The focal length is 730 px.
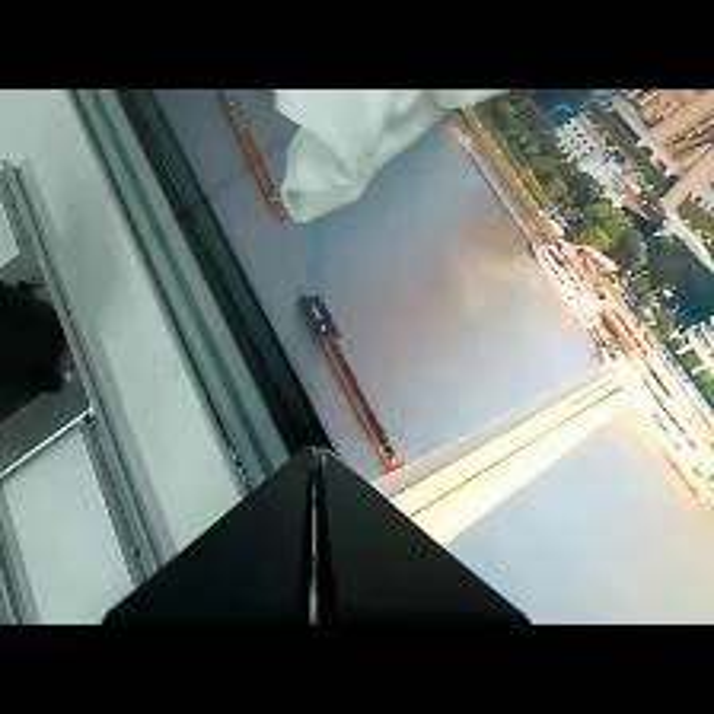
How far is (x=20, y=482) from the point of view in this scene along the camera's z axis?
628 mm

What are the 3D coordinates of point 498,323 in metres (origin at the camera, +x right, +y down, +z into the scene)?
(0.122, -0.047, 0.471)

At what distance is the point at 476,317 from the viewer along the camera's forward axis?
1.571 ft

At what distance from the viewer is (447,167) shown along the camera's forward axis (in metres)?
0.517

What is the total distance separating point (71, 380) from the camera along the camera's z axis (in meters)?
0.614

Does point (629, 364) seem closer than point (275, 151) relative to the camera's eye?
Yes

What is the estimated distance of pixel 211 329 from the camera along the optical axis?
1.898ft

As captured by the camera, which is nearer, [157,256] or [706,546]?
[706,546]

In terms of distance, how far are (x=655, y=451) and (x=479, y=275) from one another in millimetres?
155

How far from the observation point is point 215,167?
618mm

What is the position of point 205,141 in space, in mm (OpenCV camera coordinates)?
(-90, -219, 630)

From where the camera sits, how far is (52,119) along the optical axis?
73.3 centimetres

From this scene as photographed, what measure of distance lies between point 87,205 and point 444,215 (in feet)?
1.145

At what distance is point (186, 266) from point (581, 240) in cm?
31.1

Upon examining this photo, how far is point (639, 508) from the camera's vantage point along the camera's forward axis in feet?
1.347

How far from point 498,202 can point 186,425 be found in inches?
11.03

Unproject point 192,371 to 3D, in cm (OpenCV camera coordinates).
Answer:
(-9.2, -2.0, 57.5)

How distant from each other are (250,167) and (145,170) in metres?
0.115

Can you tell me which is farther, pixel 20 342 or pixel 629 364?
pixel 20 342

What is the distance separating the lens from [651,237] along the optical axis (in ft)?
1.447

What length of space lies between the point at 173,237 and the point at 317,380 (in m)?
0.200
